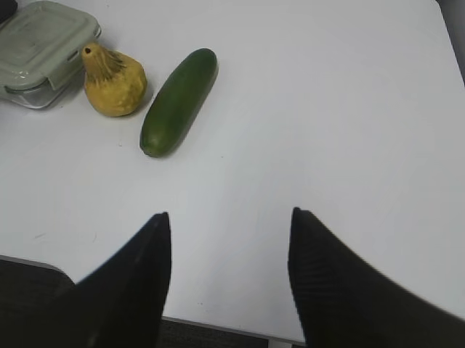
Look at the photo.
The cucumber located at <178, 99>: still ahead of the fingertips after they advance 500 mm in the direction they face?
no
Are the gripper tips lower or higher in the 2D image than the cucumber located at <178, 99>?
The gripper tips are lower in the 2D image.
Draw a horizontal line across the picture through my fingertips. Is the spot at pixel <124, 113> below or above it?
The spot at pixel <124, 113> appears above the fingertips in the picture.
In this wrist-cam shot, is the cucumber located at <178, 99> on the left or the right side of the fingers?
That's left.
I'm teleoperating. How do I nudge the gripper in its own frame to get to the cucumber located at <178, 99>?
You'd move 54 mm to the left, 31 mm down and 301 mm forward.
